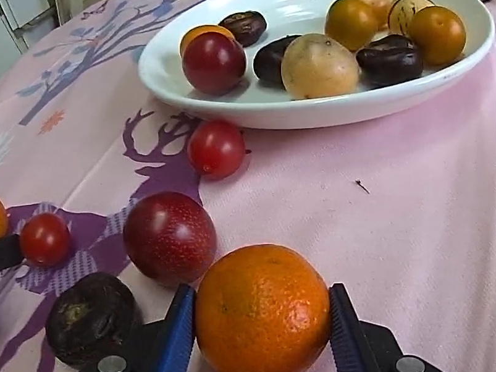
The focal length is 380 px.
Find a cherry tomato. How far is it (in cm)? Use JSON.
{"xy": [217, 148], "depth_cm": 18.5}
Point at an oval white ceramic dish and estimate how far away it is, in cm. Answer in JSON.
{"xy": [296, 0], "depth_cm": 33.3}
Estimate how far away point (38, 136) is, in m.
0.294
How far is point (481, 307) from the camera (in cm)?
11.9
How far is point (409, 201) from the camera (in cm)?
16.2
